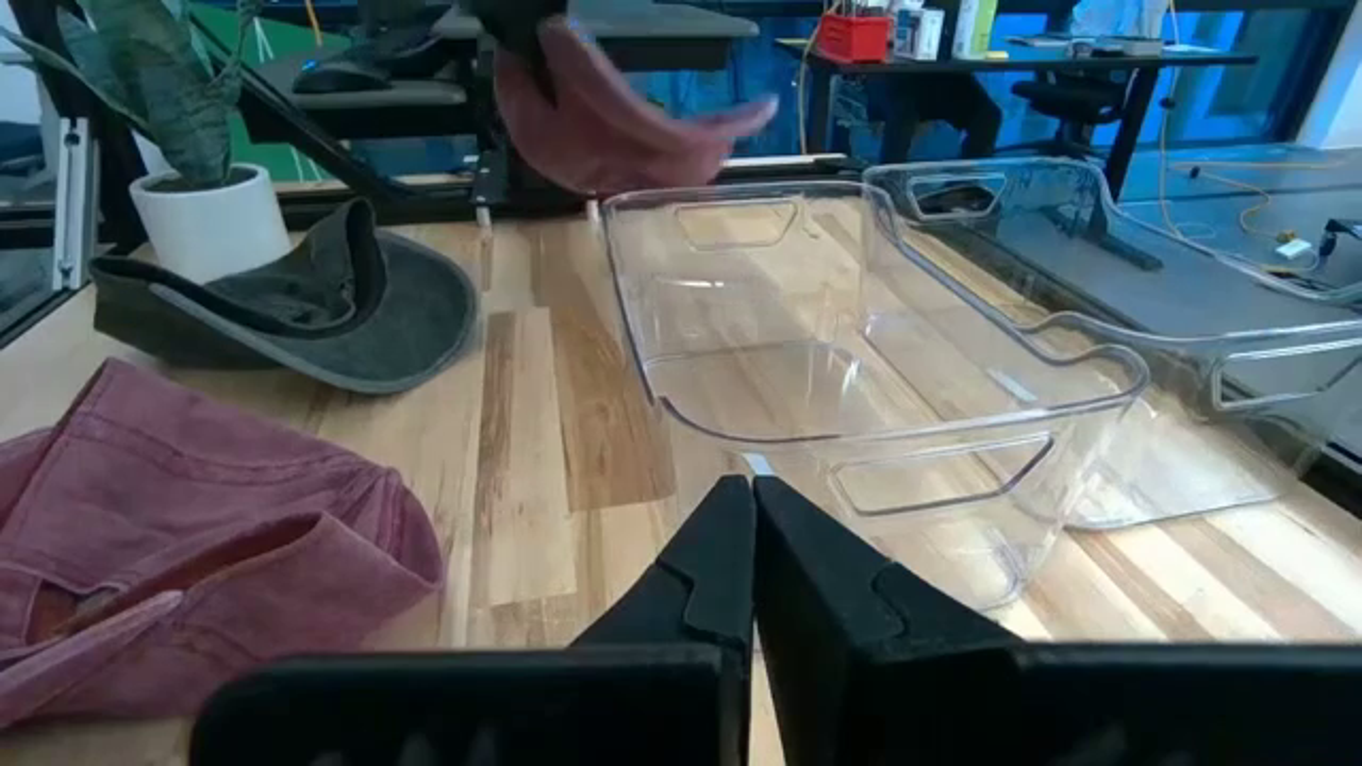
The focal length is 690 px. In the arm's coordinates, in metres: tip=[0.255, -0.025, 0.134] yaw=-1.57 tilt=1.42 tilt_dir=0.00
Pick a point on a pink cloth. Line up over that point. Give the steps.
Pink cloth: pixel (603, 141)
Where the gripper would land: below the image
Error right in the image ~ -0.068 m
Error up in the image ~ 0.385 m
Image right, in the arm's axes = (cos(yaw), sin(yaw)) = (cos(-1.57), sin(-1.57)) = (0.001, -1.000)
Image up, in the arm's axes = (-sin(yaw), cos(yaw)) = (1.000, 0.001)
Move = error right * image right + error up * image up = -0.068 * (0.001, -1.000) + 0.385 * (1.000, 0.001) = (0.385, 0.068) m
Goal = tip + move = (0.255, -0.025) + (0.385, 0.068) = (0.640, 0.043) m
Length of the move = sqrt(0.385**2 + 0.068**2) = 0.391 m
Lined up to begin with (within 0.02 m)? 0.391 >= 0.02, so no
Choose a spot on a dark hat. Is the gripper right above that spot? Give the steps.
Dark hat: pixel (352, 311)
Where the gripper would land: below the image
Error right in the image ~ -0.244 m
Error up in the image ~ 0.346 m
Image right, in the arm's axes = (cos(yaw), sin(yaw)) = (cos(-1.57), sin(-1.57)) = (0.001, -1.000)
Image up, in the arm's axes = (-sin(yaw), cos(yaw)) = (1.000, 0.001)
Move = error right * image right + error up * image up = -0.244 * (0.001, -1.000) + 0.346 * (1.000, 0.001) = (0.346, 0.244) m
Goal = tip + move = (0.255, -0.025) + (0.346, 0.244) = (0.601, 0.219) m
Length of the move = sqrt(0.346**2 + 0.244**2) = 0.423 m
Lined up (within 0.02 m)? 0.423 >= 0.02, so no
